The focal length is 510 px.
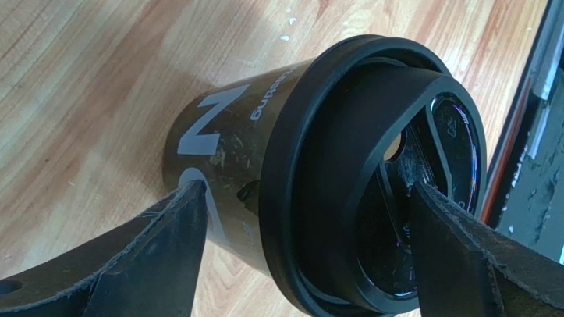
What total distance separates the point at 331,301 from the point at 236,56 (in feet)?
0.428

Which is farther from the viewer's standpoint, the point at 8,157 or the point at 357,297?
the point at 8,157

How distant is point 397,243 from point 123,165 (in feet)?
0.378

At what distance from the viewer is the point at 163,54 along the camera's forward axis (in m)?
0.210

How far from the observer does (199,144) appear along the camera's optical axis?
0.176m

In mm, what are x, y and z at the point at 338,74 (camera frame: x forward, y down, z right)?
(136, -23, 15)

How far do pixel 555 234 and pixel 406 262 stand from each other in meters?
0.380

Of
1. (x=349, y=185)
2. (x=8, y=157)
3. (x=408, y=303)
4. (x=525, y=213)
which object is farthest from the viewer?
(x=525, y=213)

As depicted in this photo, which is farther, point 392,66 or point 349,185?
point 392,66

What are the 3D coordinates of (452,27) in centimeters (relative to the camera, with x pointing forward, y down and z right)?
(34.2, -9.1, 11.9)

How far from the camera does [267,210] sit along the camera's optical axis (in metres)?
0.132

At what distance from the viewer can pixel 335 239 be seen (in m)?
0.126

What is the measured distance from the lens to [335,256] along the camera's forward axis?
128mm

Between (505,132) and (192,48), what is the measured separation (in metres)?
0.290

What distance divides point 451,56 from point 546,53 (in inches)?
6.29

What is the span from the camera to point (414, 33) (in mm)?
315

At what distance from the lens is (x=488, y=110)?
1.244 feet

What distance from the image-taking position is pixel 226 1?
227 mm

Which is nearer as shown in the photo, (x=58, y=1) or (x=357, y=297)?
(x=357, y=297)

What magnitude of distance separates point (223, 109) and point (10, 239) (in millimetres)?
87

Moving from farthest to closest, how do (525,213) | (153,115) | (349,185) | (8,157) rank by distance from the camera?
(525,213) > (153,115) > (8,157) > (349,185)

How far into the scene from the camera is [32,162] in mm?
182

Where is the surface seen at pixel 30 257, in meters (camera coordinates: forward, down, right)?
(0.184, 0.035, -0.088)
